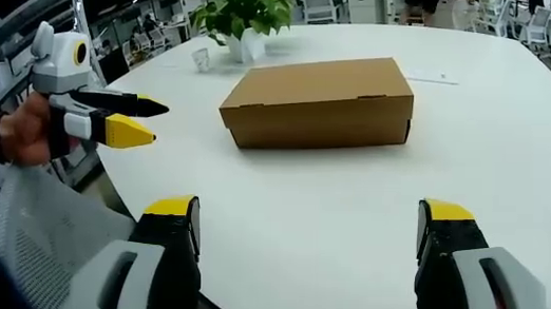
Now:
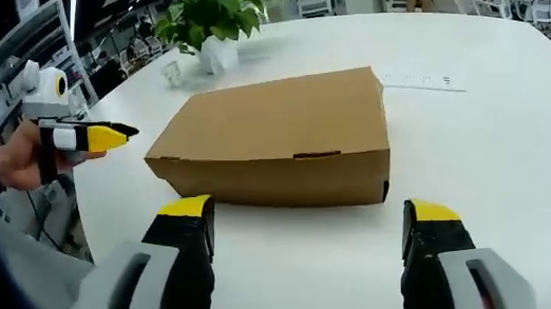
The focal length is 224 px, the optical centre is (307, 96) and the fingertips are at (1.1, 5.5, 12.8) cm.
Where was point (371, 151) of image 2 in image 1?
[402, 95]
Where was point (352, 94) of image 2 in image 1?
[379, 71]
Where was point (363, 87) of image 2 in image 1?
[388, 67]
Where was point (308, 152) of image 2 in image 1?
[365, 96]
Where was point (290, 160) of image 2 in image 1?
[353, 100]
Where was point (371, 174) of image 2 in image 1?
[398, 115]
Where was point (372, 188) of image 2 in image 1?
[396, 128]
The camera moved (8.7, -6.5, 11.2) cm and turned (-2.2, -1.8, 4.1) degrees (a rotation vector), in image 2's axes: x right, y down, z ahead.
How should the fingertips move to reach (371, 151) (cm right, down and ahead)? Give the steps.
Same point in image 1: (402, 95)
Lens distortion: small
Corrected for the turn = (402, 95) rotated by (2.2, 1.8, -4.1) degrees = (410, 79)
Disparity in y = 79 − 151 = -72 px
Pixels from centre = 79 − 96 = -17 px
Depth = (focal length × move down − pixels from centre × move ahead) / disparity = (224 × (-6.5) − (-17) × 11.2) / (-72) = (-1456 − (-190.4)) / (-72) = -1265.6 / (-72) = 17.6 cm
Right of the camera ≈ 5.3 cm
Down from the camera ≈ 4.5 cm
Offset = (right, down, depth) − fingertips = (5.3, 4.5, 17.6) − (1.1, 5.5, 12.8) = (4.2, -1.0, 4.8) cm
Is that point where the fingertips would close? no
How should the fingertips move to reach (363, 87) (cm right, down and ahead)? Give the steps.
Same point in image 1: (388, 67)
Lens distortion: too large to triangulate
Depth ≈ 25.1 cm
Right of the camera ≈ 6.5 cm
Down from the camera ≈ -1.1 cm
Offset = (right, down, depth) − fingertips = (6.5, -1.1, 25.1) − (1.1, 5.5, 12.8) = (5.4, -6.6, 12.3) cm
Is that point where the fingertips would close? no
